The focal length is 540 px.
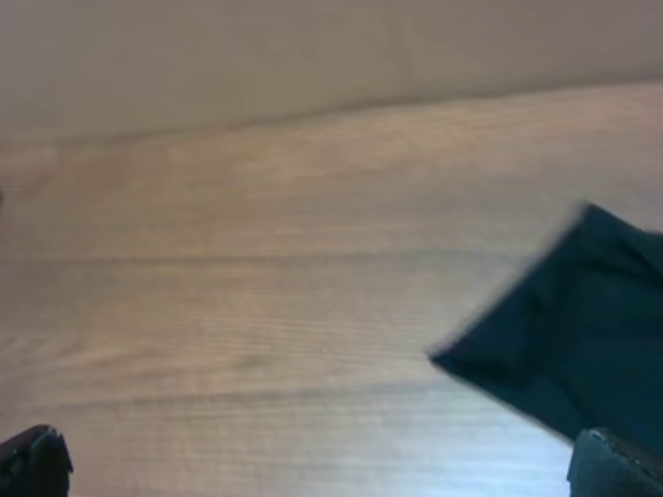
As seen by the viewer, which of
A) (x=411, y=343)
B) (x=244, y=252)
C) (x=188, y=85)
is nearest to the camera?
(x=411, y=343)

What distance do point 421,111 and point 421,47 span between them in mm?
60

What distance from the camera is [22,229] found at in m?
0.587

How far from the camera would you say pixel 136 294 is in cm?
48.7

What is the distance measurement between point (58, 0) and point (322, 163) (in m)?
0.268

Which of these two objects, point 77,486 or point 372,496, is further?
point 77,486

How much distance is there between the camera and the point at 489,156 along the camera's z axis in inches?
17.63

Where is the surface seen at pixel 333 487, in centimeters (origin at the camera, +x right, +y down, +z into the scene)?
(0.1, 15.7, 34.9)

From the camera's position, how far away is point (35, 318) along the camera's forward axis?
1.673 ft

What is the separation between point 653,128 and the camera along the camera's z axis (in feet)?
1.364

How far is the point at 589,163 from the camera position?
1.369 feet

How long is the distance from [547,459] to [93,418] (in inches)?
13.53

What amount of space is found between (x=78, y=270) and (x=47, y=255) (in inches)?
2.16

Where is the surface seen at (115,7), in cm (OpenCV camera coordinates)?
(-18.6, -20.7, 45.9)

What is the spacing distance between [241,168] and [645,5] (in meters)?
0.358

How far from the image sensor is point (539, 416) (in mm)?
333

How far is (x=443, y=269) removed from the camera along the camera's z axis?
1.338ft

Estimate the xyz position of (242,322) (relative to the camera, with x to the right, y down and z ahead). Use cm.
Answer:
(-7.3, 6.0, 43.8)

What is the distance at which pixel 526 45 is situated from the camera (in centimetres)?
44.1

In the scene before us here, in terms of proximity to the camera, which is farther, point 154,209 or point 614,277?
point 154,209

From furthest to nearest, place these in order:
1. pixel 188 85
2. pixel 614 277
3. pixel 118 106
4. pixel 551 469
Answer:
pixel 118 106 > pixel 188 85 > pixel 614 277 > pixel 551 469

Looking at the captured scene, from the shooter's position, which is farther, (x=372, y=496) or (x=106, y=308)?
(x=106, y=308)

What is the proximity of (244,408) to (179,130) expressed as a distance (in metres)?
0.333
